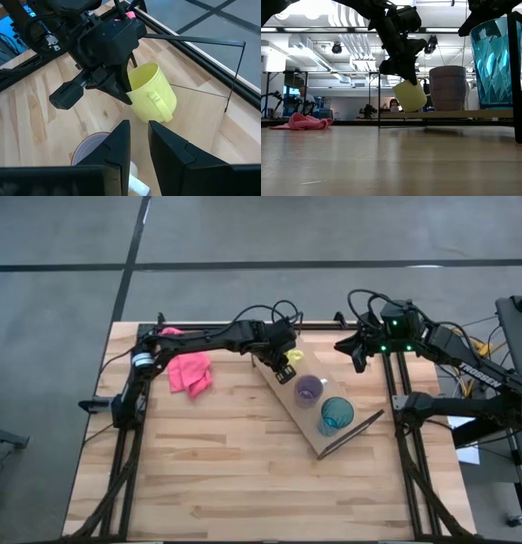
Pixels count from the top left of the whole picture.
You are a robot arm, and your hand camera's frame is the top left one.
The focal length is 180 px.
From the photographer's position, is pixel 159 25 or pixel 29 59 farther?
pixel 29 59

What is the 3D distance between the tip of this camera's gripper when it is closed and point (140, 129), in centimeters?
26.5

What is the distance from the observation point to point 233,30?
1.66 meters

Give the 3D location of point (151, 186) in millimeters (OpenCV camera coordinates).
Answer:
(37, 152, 304)

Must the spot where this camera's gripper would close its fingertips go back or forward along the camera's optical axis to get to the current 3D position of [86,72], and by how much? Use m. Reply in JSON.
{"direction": "forward", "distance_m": 0.139}

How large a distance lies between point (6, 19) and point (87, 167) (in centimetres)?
195.5

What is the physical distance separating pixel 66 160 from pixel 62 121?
0.389ft

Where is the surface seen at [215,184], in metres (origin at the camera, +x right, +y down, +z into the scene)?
(0.021, 0.022, 0.045)

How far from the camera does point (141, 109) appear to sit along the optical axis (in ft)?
1.01

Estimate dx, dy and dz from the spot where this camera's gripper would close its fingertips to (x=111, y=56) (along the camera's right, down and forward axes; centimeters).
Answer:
(-3.2, -7.0, 11.4)

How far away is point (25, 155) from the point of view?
0.47 metres

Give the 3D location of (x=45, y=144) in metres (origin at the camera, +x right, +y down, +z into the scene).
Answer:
(-0.229, 0.126, 0.469)

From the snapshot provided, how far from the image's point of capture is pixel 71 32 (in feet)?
0.73

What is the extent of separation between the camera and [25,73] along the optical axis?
677 millimetres

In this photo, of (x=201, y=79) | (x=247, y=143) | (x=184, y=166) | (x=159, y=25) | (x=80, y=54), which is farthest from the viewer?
(x=159, y=25)

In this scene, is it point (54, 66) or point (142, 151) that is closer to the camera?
point (142, 151)

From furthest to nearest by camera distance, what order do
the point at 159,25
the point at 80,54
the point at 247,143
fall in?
the point at 159,25 > the point at 247,143 > the point at 80,54

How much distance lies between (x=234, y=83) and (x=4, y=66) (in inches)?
35.27

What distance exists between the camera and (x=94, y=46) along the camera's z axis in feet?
0.74

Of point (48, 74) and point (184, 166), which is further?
point (48, 74)

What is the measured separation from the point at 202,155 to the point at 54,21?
0.23m

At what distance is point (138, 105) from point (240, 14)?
198.7cm

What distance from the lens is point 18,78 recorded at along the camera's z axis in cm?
67.6

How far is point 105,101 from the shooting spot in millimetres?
496

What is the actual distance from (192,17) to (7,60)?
1977mm

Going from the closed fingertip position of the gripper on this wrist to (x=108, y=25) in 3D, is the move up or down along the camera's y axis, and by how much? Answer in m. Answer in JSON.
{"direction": "up", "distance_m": 0.111}

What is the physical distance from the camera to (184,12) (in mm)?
2040
